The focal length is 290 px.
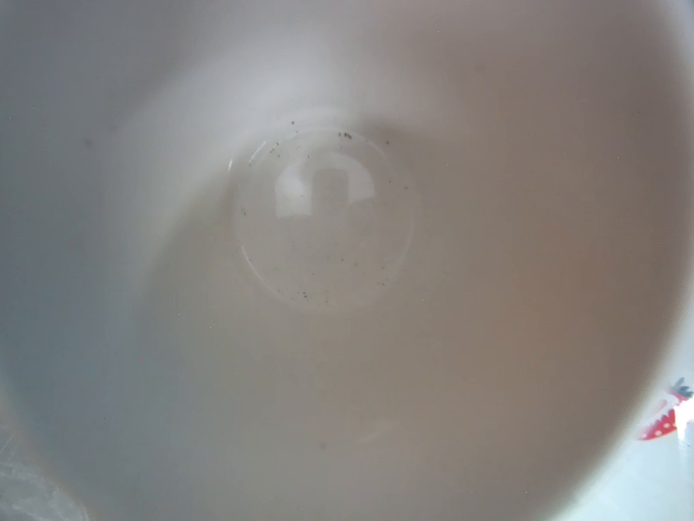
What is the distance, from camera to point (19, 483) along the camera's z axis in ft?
0.561

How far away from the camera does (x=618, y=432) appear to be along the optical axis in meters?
0.055

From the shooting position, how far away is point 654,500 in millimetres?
213

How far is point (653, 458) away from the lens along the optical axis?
21.1 cm

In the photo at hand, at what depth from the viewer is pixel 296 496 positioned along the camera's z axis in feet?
0.199

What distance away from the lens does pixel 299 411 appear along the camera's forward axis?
0.072 metres

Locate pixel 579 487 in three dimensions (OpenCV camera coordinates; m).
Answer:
(0.039, 0.035, 0.053)

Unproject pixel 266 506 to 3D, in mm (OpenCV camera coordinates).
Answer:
(-15, 42, 54)

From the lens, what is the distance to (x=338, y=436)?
0.223 feet

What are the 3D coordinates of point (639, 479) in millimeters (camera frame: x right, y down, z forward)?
(189, 132, 211)

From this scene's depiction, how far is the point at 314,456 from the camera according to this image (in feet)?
0.233

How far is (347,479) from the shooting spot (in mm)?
65
